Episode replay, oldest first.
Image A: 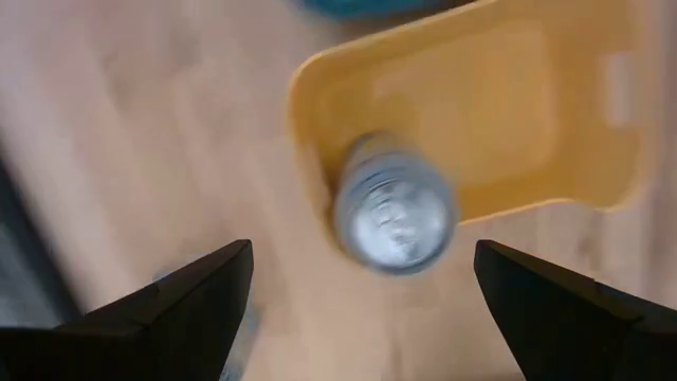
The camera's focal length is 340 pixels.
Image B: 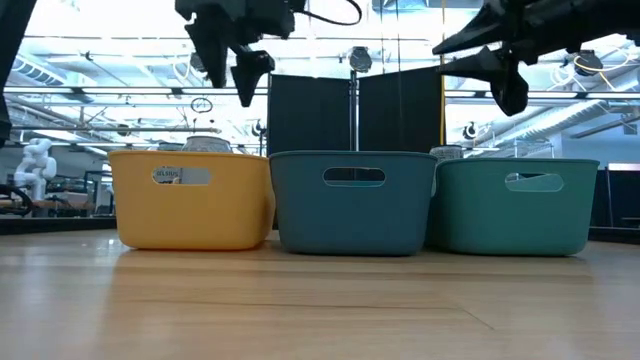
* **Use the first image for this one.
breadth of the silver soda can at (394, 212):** 6.2 centimetres
